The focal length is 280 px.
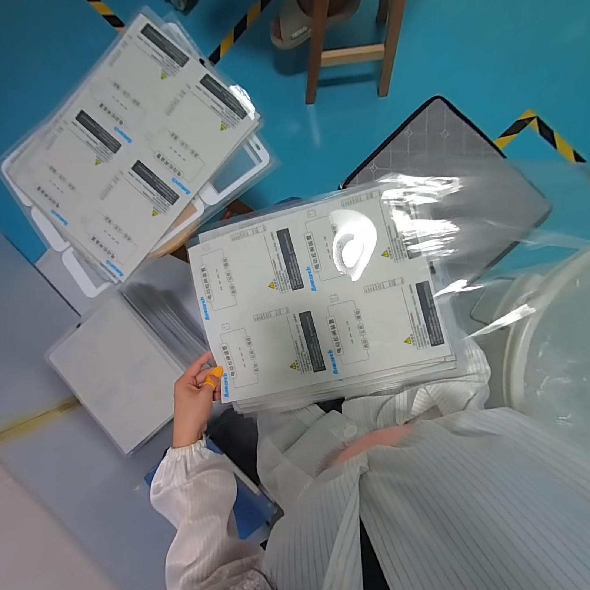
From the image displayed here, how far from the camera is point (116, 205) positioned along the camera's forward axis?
0.48m

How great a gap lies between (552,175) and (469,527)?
4.443 ft

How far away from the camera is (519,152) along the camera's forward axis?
3.554ft

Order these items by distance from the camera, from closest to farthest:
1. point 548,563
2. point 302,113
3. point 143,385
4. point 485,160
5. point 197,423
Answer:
point 548,563 → point 197,423 → point 485,160 → point 143,385 → point 302,113

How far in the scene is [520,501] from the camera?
19.4cm

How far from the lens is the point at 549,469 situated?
20.4 centimetres

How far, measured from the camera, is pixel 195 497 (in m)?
0.37

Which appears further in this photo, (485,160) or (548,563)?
(485,160)

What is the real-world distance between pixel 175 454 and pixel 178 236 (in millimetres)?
343

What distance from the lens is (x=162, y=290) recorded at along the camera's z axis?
3.418 ft

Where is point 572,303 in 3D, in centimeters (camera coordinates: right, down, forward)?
(72.5, 2.5, 75.0)

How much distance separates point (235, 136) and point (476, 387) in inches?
21.06

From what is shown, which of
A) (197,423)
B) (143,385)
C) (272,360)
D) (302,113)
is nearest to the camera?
(197,423)

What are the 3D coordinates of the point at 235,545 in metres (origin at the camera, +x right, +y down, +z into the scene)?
(-0.078, 0.323, 0.349)

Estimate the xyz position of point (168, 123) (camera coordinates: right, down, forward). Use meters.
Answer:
(-0.217, -0.292, 0.472)

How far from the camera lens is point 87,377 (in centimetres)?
84.6

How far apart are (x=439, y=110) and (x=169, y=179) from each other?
1.807 feet

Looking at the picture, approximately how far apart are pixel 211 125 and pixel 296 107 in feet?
2.58

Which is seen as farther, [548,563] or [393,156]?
[393,156]

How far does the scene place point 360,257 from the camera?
1.426 ft

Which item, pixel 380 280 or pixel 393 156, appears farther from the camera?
pixel 393 156

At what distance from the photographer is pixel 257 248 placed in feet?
1.47

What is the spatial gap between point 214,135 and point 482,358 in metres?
0.56
